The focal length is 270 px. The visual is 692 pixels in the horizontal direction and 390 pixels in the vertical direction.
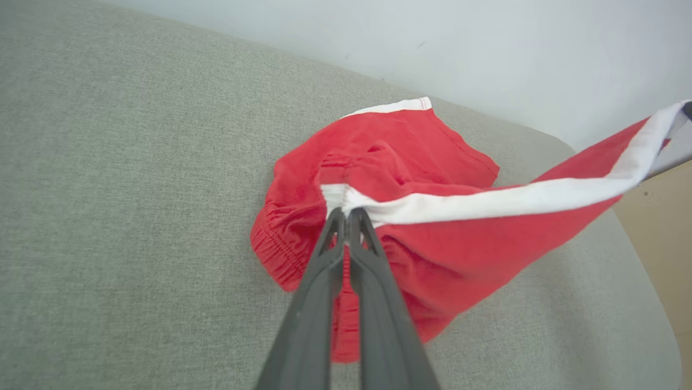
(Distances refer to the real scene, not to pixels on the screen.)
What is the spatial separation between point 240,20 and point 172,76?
245mm

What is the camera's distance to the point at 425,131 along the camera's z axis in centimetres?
31.5

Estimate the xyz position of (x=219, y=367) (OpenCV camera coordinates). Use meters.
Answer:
(-0.070, 0.094, 0.145)

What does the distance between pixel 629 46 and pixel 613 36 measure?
0.06 metres

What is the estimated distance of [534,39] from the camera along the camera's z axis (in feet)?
1.58

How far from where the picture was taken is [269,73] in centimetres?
26.5

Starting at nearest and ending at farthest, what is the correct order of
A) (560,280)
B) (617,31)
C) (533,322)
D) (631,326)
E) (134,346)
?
(134,346), (533,322), (560,280), (631,326), (617,31)

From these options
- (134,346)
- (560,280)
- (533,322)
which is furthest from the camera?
(560,280)

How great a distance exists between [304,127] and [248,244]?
4.64 inches

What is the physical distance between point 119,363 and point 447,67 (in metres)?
0.60

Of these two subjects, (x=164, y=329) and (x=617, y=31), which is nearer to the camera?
(x=164, y=329)

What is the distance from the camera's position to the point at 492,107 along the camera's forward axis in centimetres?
63.1

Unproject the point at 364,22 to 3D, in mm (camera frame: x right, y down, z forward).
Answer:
(29, -281, 422)

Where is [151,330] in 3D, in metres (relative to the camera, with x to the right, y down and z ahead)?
(-0.104, 0.072, 0.139)

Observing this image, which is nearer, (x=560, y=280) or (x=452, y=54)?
(x=560, y=280)

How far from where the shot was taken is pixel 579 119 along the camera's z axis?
0.70 metres

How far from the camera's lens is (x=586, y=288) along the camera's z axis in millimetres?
324

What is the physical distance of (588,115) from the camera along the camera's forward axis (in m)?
0.69

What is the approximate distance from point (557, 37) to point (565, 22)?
2.9cm

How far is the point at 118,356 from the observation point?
0.13m

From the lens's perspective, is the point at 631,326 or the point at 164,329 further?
the point at 631,326

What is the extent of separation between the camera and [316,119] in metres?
0.25

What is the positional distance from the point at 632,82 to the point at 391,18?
0.64 meters
